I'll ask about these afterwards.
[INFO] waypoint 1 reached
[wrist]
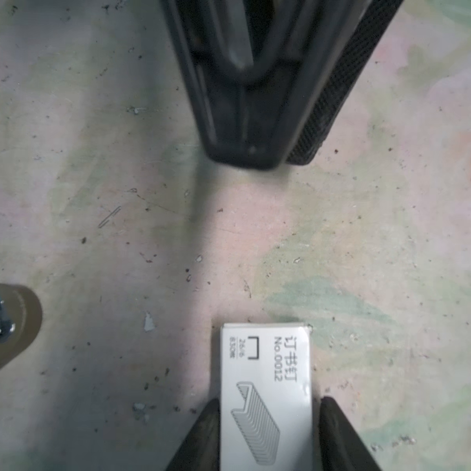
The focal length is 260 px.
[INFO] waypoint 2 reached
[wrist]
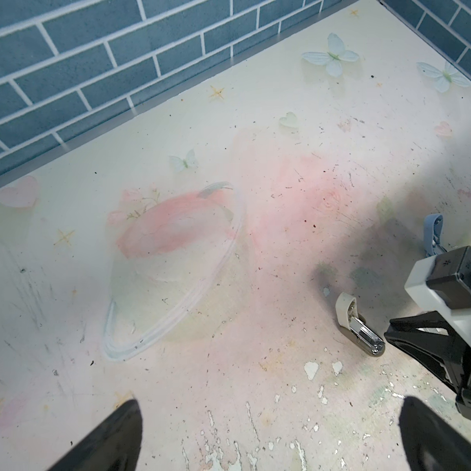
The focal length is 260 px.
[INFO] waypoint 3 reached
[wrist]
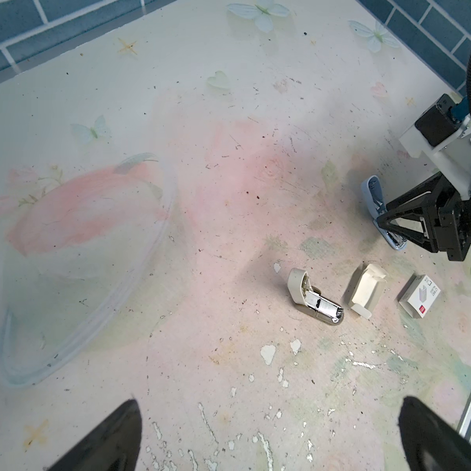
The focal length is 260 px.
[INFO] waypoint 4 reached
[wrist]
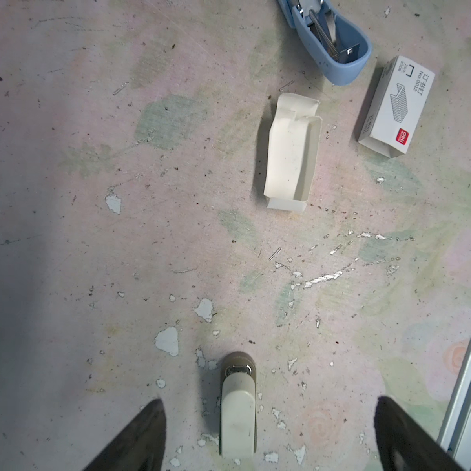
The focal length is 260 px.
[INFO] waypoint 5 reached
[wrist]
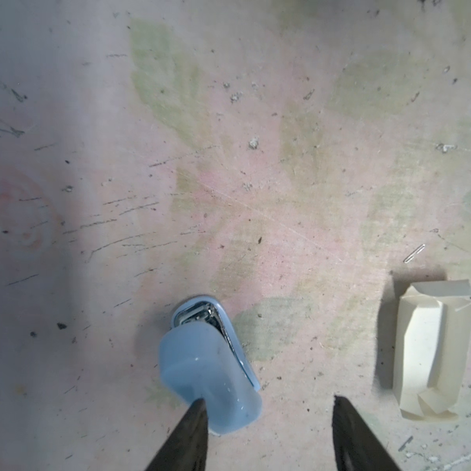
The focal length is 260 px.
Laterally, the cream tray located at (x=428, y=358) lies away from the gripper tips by nine centimetres to the right.
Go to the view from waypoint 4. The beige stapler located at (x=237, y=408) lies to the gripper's left.
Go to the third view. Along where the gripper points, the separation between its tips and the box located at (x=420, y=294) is twenty-four centimetres.
